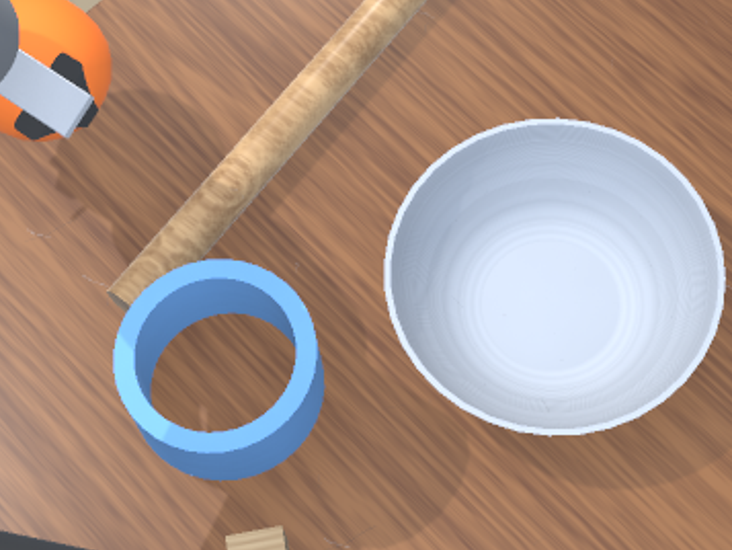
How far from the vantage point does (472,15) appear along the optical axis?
37.56 inches

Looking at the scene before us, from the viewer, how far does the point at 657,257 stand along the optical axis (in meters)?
0.880

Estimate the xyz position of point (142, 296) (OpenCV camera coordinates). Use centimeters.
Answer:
(-10.6, 1.0, 85.3)

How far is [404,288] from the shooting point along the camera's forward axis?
0.861 meters

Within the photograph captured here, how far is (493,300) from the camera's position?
2.918 ft

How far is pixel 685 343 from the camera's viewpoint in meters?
0.846

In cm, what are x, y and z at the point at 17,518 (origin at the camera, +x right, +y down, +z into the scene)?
(-16.6, 11.6, 86.6)

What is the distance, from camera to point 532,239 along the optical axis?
0.900 metres

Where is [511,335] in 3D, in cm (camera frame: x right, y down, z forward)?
(7.2, 3.0, 88.2)

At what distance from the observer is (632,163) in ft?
2.871

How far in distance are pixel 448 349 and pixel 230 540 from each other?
13.8 cm

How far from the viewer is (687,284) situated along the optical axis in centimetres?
86.3

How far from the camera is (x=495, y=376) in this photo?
870 mm
